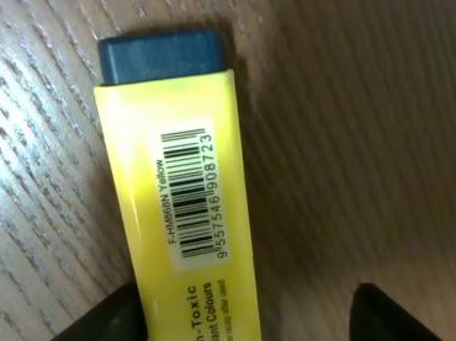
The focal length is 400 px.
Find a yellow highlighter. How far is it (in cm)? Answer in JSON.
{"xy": [164, 95], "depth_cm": 7.0}
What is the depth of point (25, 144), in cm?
8.1
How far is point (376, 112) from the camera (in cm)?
9.6
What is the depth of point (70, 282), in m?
0.092
